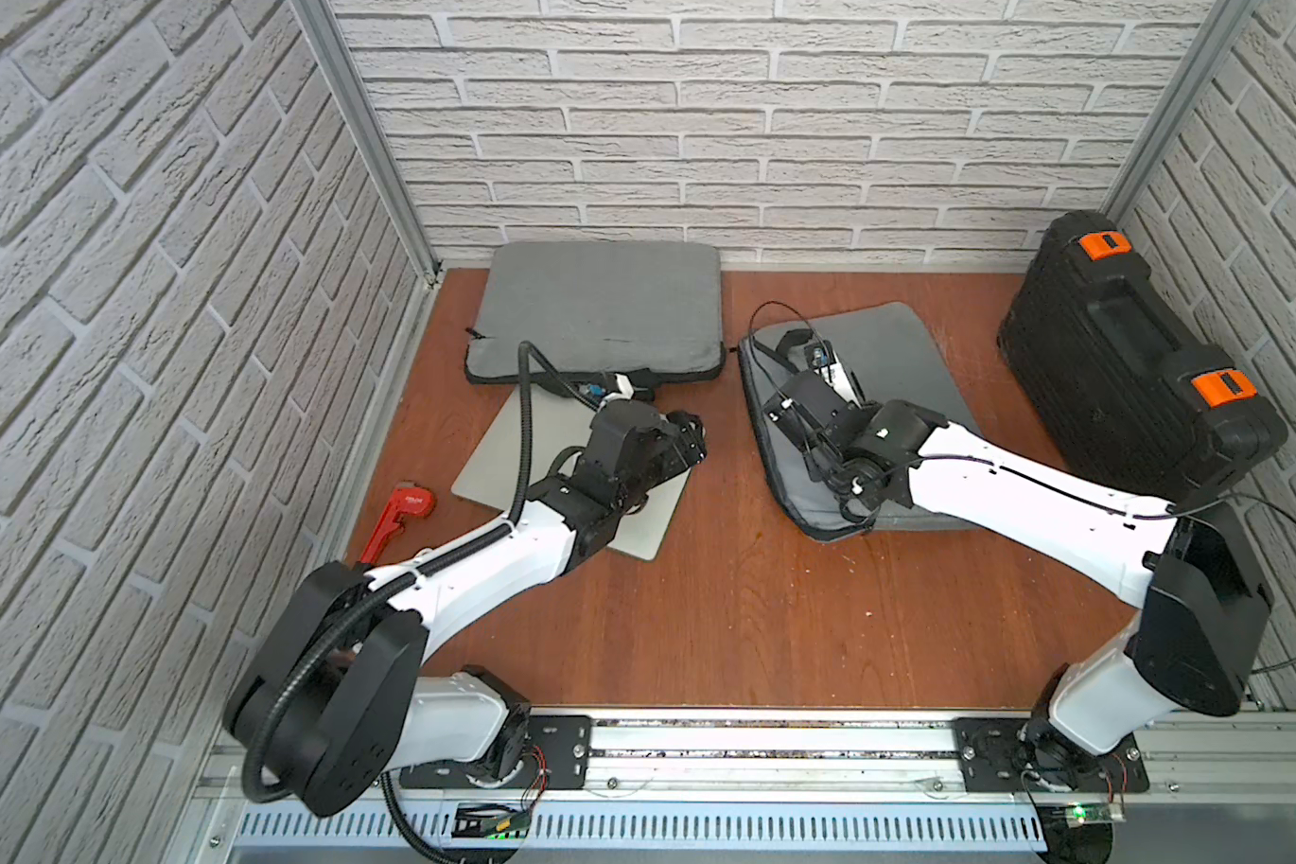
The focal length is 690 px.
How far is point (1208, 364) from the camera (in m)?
0.751
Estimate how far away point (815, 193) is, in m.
1.157
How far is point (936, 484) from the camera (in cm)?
54.2
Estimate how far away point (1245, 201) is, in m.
0.884
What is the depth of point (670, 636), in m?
0.837
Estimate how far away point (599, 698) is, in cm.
79.6
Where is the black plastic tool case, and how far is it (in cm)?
(1119, 387), 84.8 cm
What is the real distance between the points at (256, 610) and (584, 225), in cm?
72.5
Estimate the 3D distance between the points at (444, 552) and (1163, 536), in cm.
50.2
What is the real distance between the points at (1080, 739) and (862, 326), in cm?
63.0
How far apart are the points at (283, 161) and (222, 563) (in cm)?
48.1
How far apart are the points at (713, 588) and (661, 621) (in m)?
0.077
